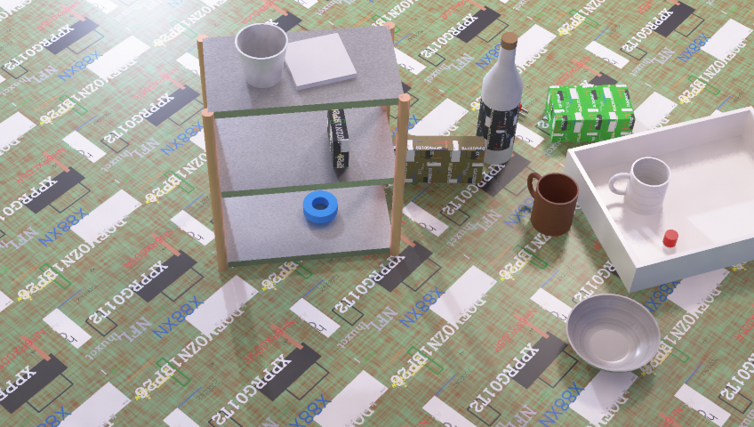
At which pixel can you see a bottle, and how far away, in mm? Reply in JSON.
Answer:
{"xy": [501, 103], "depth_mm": 2428}

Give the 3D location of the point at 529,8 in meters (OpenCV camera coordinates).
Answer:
(0.336, -0.452, 2.860)

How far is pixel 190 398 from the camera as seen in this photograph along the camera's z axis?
2194 mm

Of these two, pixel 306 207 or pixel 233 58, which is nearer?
pixel 233 58

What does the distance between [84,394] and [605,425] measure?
2.888ft

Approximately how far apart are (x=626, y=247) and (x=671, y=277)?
11.3 centimetres

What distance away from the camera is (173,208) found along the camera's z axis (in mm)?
2461

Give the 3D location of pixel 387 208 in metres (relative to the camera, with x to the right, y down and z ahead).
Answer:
(0.019, -0.009, 2.456)

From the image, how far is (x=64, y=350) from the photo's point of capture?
224.9 centimetres

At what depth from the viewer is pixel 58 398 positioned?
218.7 cm

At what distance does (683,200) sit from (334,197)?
675 mm

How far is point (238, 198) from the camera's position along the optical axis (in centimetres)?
246.1

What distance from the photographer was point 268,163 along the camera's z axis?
2.260 metres

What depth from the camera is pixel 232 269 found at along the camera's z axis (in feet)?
7.780

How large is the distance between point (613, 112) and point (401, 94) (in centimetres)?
63.6

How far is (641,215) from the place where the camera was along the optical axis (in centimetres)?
248.1

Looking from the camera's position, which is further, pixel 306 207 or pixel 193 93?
pixel 193 93

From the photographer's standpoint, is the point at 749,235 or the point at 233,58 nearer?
the point at 233,58
